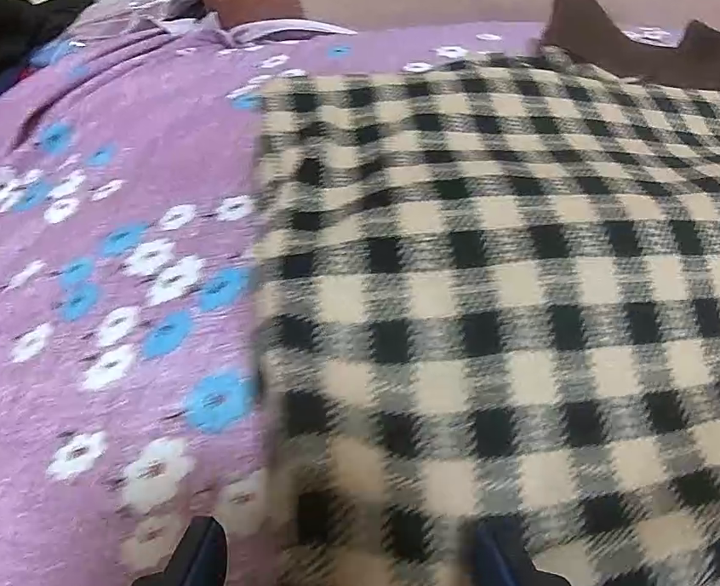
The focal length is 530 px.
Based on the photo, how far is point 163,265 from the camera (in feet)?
0.73

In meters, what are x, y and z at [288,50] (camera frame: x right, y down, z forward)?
(-0.059, -0.209, 0.414)

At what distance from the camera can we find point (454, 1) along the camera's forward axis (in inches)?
17.62

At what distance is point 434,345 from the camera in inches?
5.72

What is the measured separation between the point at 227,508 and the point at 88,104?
366 mm

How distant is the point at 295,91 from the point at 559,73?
0.435ft

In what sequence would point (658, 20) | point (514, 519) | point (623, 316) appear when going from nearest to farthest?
point (514, 519)
point (623, 316)
point (658, 20)

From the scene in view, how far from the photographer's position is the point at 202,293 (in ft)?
0.68

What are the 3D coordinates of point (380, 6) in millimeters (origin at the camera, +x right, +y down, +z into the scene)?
(20, -280, 455)

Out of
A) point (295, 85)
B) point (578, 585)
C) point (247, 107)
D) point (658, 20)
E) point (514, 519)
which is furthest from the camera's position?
point (658, 20)

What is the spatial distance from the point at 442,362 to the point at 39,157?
13.68 inches

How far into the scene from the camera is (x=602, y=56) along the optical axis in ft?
0.92

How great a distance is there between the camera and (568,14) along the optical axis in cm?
30.8

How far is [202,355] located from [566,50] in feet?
0.88

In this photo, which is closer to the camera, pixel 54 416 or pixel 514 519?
pixel 514 519

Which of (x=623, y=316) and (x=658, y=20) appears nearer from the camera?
(x=623, y=316)

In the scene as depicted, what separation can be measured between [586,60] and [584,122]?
0.09 m

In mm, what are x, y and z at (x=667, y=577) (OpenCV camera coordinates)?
(67, 57, 86)

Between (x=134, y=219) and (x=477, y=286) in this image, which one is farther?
(x=134, y=219)

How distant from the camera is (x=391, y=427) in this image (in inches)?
5.17

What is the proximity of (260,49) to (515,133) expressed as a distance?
309mm

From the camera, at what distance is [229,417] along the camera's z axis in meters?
0.16

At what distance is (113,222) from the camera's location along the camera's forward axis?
25.8cm
